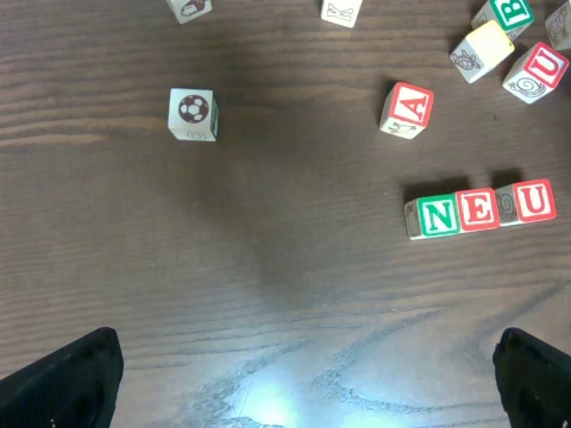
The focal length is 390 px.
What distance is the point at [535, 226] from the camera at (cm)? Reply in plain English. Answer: The estimated depth of the point at [535, 226] from the camera is 30.6 cm.
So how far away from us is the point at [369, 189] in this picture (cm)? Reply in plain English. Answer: The point at [369, 189] has a depth from the camera of 30.6 cm.
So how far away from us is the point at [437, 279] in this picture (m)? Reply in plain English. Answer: From where the picture was taken, the point at [437, 279] is about 0.299 m away.
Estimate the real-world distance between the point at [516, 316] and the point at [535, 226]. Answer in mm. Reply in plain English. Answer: Measured in 3D, the distance from the point at [516, 316] to the point at [535, 226] is 75 mm.
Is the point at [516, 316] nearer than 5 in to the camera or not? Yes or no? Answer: no
